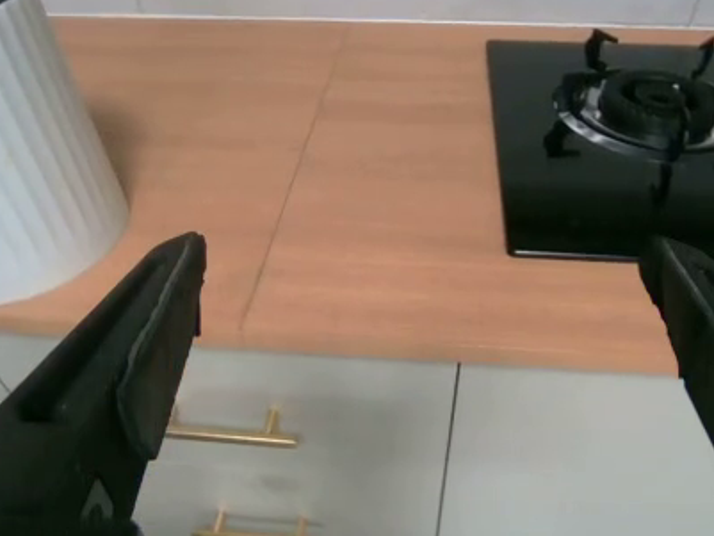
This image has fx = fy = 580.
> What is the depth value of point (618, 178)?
53 centimeters
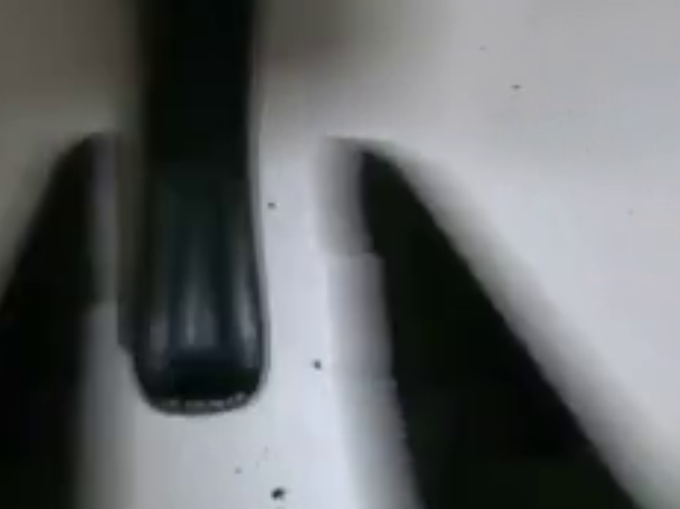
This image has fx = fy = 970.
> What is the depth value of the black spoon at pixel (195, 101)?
12 centimeters
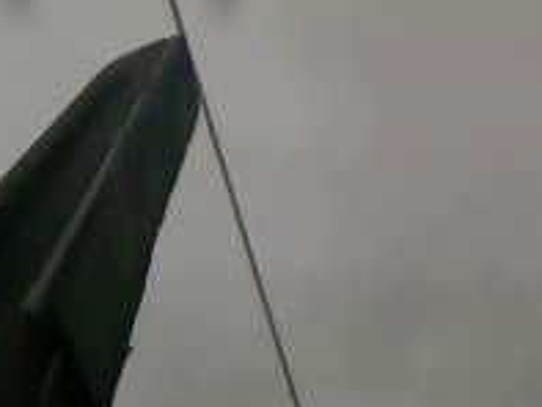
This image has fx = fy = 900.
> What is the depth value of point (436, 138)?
39 centimeters
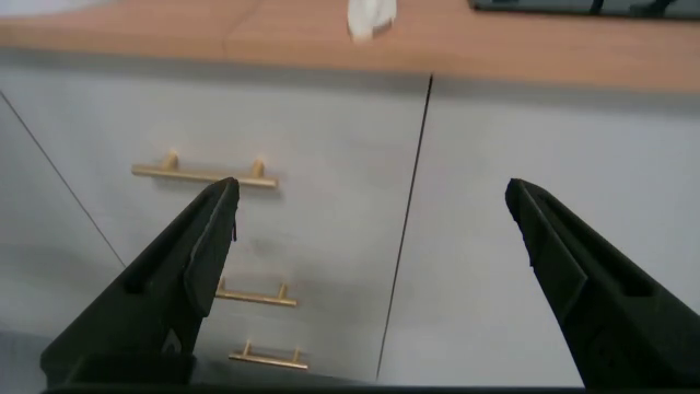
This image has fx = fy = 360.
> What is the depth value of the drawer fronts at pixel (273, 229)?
48 centimeters
